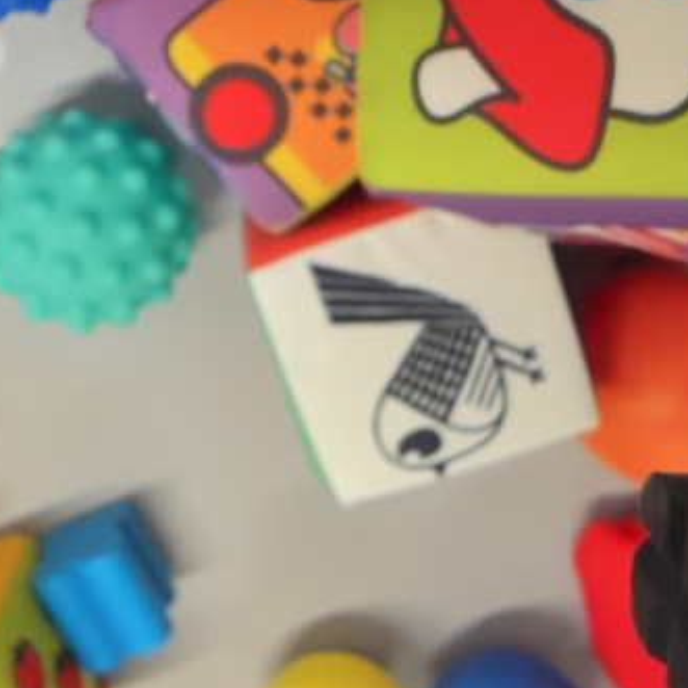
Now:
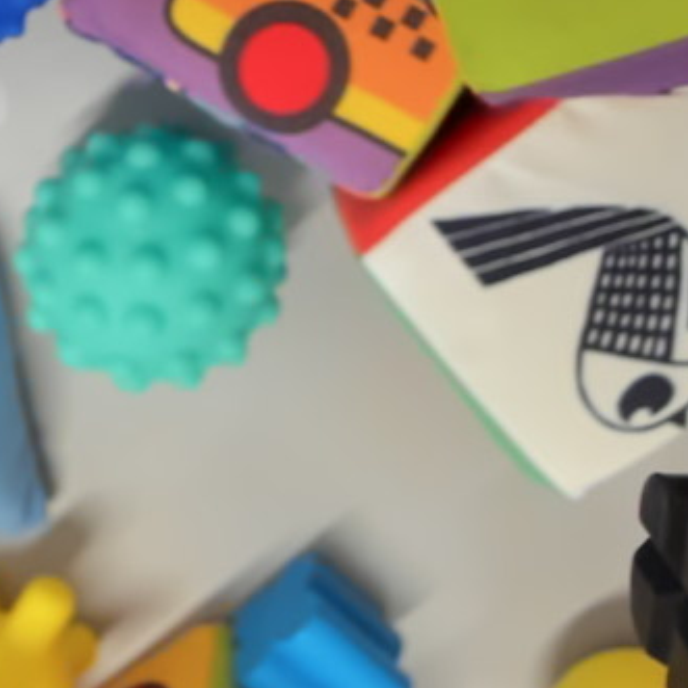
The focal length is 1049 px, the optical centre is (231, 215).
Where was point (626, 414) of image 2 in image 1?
[402, 453]
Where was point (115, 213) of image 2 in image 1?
[71, 176]
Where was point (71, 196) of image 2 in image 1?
[39, 151]
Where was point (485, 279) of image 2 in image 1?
[333, 319]
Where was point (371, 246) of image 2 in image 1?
[258, 267]
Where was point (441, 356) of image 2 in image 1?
[282, 366]
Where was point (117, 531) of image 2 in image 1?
out of view
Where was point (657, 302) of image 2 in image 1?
[450, 376]
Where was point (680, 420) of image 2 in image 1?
[439, 469]
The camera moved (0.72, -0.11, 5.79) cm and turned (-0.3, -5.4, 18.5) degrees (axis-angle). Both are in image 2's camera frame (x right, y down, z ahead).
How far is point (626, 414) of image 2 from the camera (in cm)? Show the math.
In image 1: (402, 453)
Lens distortion: small
Without the rotation = (402, 453) rotated by (0.3, 5.4, -18.5) degrees = (571, 369)
Disparity in x = 571 - 626 = -55 px
Pixels from centre = 571 - 231 = 340 px
Depth = (focal length × move right - pixels from centre × move ahead) / disparity = (1049 × 0.72 - 340 × 5.79) / (-55) = (755.28 - 1968.6) / (-55) = -1213.32 / (-55) = 22.1 cm
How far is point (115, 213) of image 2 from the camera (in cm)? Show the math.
In image 1: (71, 176)
Lens distortion: small
Without the rotation = (71, 176) rotated by (0.3, 5.4, -18.5) degrees = (164, 208)
Disparity in x = 164 - 115 = 49 px
Pixels from centre = 164 - 231 = -67 px
Depth = (focal length × move right - pixels from centre × move ahead) / disparity = (1049 × 0.72 - (-67) × 5.79) / 49 = (755.28 - (-387.93)) / 49 = 1143.21 / 49 = 23.3 cm
